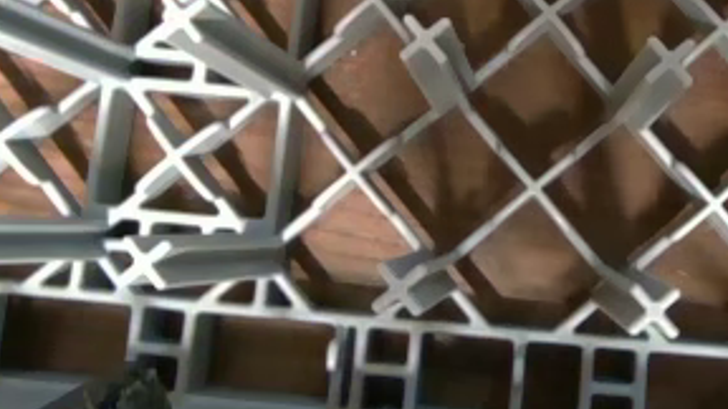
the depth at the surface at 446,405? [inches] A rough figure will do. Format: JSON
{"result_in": 10}
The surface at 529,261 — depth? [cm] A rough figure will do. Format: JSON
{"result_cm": 26}
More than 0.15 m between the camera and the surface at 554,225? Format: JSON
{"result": true}
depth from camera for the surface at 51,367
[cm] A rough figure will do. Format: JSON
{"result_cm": 29}
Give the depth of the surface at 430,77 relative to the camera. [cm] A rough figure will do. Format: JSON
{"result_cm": 19}
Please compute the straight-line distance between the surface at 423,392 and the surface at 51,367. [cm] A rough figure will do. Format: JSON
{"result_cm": 12}
